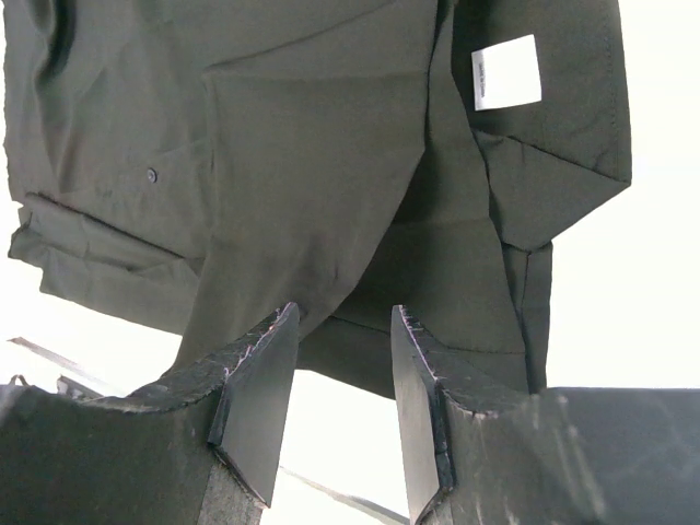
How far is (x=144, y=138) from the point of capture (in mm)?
401

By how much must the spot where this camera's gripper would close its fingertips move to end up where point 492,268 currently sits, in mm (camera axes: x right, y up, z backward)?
(78, 14, -84)

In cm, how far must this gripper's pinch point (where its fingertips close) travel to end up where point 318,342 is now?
17.2

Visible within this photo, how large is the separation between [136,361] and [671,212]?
20.13 inches

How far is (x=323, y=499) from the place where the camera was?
0.344m

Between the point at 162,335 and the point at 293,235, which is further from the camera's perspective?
the point at 162,335

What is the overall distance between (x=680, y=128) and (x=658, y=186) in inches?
1.01

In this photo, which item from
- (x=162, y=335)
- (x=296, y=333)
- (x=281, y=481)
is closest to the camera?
(x=296, y=333)

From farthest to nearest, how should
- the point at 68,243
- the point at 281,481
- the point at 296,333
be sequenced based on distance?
the point at 68,243 > the point at 281,481 > the point at 296,333

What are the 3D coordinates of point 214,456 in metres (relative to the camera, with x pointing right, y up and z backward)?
(-0.023, -0.032, -0.069)

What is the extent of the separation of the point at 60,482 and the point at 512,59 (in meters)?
0.239

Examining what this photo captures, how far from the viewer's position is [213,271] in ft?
1.068

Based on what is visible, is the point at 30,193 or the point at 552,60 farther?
the point at 30,193

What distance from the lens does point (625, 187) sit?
0.647 ft

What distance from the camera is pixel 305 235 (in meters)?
0.294

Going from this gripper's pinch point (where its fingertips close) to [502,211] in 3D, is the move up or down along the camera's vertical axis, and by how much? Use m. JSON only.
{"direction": "up", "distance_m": 0.044}

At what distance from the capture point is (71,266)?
0.528 m

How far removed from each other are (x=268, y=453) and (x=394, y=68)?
0.212m

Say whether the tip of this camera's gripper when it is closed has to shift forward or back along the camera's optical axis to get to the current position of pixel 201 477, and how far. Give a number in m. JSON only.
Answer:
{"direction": "back", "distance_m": 0.085}

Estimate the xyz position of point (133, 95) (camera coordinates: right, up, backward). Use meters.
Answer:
(-0.210, 0.152, -0.396)

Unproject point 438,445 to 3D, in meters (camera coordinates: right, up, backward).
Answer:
(0.012, -0.028, -0.064)

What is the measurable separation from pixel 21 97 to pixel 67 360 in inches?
13.97

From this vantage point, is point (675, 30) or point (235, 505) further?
point (675, 30)

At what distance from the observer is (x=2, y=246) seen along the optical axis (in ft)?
2.210

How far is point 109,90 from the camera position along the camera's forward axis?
418 mm

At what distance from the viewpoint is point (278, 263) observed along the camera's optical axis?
11.87 inches

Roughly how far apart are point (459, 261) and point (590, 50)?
0.120 m
